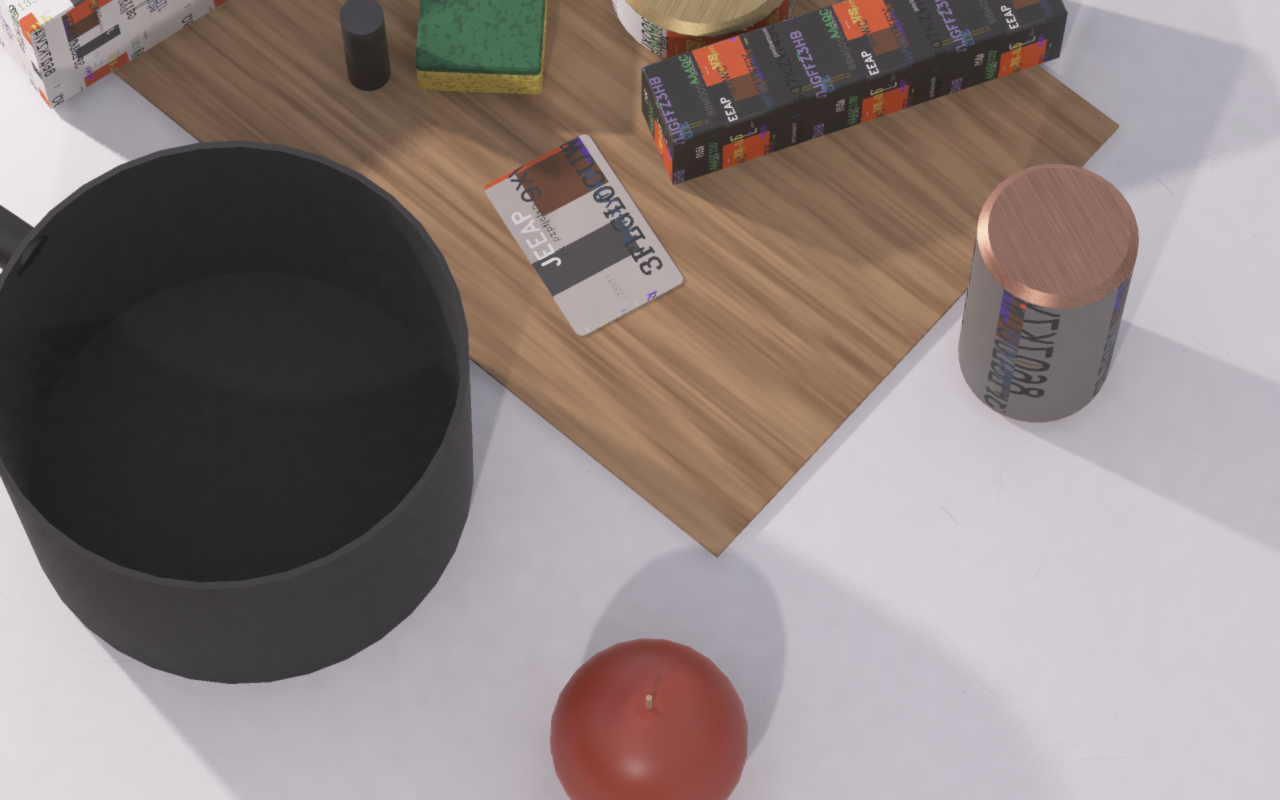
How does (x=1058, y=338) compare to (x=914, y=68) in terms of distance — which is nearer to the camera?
(x=1058, y=338)

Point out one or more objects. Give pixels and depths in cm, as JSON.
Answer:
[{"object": "cylinder", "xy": [365, 44], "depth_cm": 175.3}, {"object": "can", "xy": [1046, 291], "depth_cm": 161.7}]

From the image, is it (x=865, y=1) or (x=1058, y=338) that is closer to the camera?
(x=1058, y=338)

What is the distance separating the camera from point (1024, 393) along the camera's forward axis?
1.697 metres

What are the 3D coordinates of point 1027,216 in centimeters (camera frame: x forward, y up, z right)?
(163.1, 7.5, 15.8)

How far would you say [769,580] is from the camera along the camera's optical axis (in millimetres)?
1697

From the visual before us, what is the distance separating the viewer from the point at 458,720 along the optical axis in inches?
65.80

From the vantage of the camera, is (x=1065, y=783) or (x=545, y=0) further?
(x=545, y=0)

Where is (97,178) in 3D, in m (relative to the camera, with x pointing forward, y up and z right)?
(1.648, 0.091, -0.224)

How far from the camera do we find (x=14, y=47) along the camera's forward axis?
177.7 cm

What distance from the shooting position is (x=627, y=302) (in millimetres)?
1747

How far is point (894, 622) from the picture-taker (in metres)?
1.689

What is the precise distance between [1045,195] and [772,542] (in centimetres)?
19.4

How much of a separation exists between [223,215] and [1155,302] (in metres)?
0.408

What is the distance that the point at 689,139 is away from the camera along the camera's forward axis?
5.699 feet

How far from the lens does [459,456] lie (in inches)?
64.33

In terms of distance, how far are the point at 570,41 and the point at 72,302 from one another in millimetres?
262

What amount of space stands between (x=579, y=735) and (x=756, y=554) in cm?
14.3
